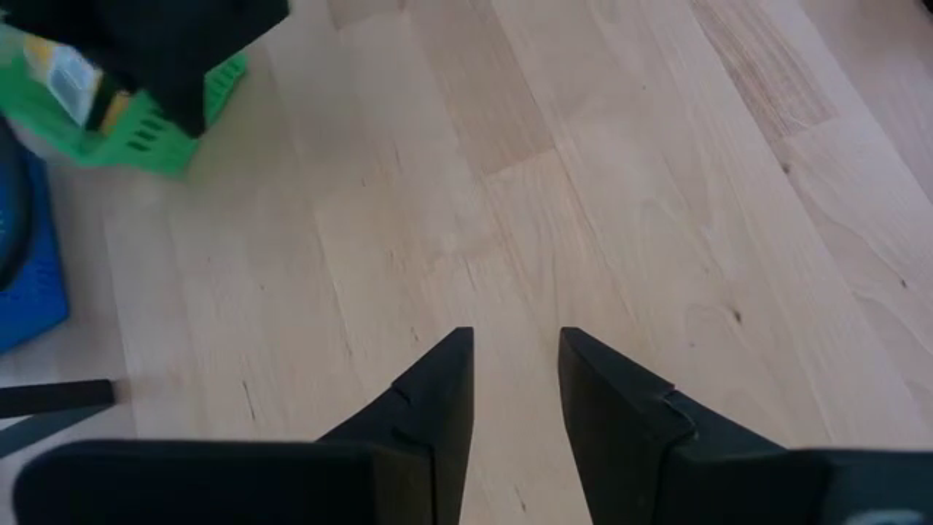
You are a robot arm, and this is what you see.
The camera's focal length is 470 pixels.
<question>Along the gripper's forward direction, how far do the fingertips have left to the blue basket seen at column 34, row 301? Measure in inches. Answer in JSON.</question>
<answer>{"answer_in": 6.0}</answer>
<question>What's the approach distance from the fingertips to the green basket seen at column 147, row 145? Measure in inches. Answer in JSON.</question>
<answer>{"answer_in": 7.2}</answer>
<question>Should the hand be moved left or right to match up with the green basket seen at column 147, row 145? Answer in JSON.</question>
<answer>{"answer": "left"}</answer>
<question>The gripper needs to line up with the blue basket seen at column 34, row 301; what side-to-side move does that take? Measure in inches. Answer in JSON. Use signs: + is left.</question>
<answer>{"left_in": 10.5}</answer>
